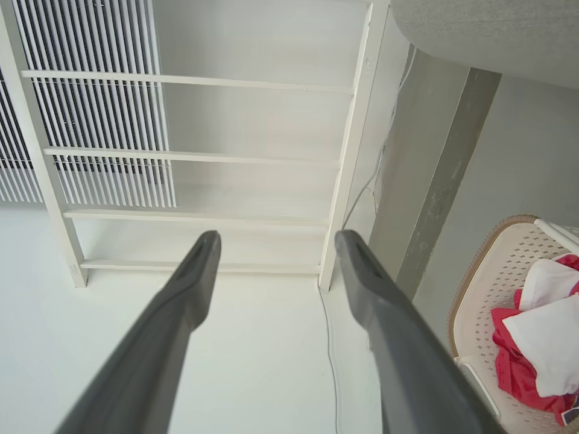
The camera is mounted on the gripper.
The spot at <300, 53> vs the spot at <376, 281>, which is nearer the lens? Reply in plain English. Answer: The spot at <376, 281> is in front.
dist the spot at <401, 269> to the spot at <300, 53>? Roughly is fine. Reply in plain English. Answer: I get 26 inches.
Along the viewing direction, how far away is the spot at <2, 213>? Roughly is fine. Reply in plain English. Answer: Approximately 36 inches.
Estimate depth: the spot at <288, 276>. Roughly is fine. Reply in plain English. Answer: The camera is 41 inches from the spot at <288, 276>.
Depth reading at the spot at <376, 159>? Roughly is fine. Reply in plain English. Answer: Around 37 inches.
